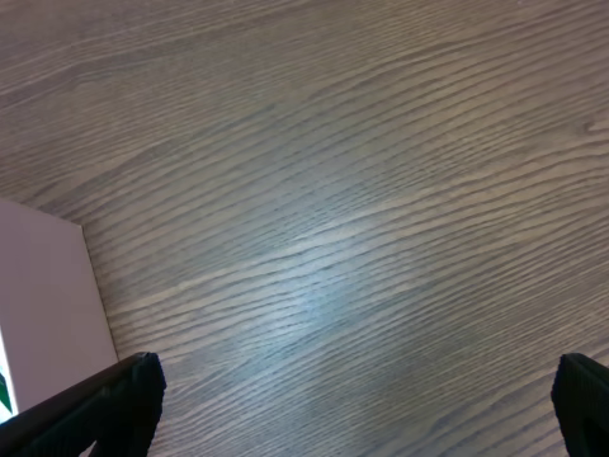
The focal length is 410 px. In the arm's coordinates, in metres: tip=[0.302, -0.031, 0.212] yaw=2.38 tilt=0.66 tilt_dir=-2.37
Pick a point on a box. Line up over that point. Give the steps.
Box: at (18, 248)
Where the gripper would land: (343, 340)
Gap right in the picture ≈ -0.200 m
Gap up in the picture ≈ 0.054 m
Picture right, in the arm's axes = (cos(yaw), sin(yaw)) = (cos(2.38), sin(2.38)) = (-0.724, 0.690)
Picture up, in the arm's axes = (-sin(yaw), cos(yaw)) = (-0.690, -0.724)
Move = gap right · picture right + gap up · picture up = -0.200 · (-0.724, 0.690) + 0.054 · (-0.690, -0.724) = (0.108, -0.177) m
New position = tip + move = (0.302, -0.031) + (0.108, -0.177) = (0.410, -0.208) m
Length of the move = √(0.108² + (-0.177)²) = 0.207 m
Lined up already (within 0.02 m)? 0.207 ≥ 0.02, so no
